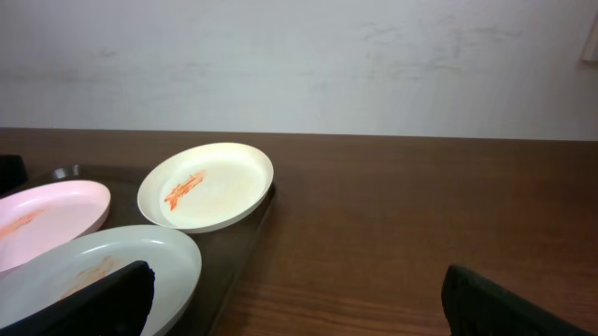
Only counting the approach direction, the dirty plate located at x=204, y=189 is forward of the fingertip plane by 315 millimetres.
The lateral correction needed for the dirty plate located at x=204, y=189 is to the left.
